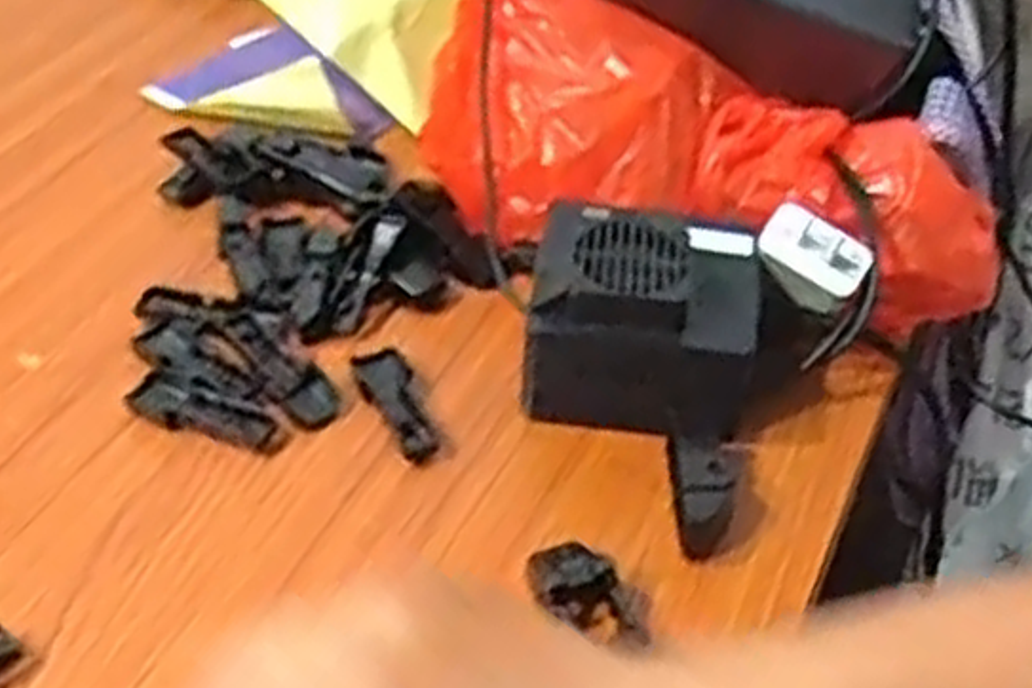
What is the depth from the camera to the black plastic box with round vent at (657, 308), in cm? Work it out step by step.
Edges: (525, 327), (761, 325)
True size across the line of sight ≈ 8.2 cm
Size in pixels = √((761 − 525)² + (327 − 325)²) = 236 px
Focal length ≈ 1330 px
Distance = focal length × true size / size in pixels = 1330 × 8.2 / 236 = 46.2 cm
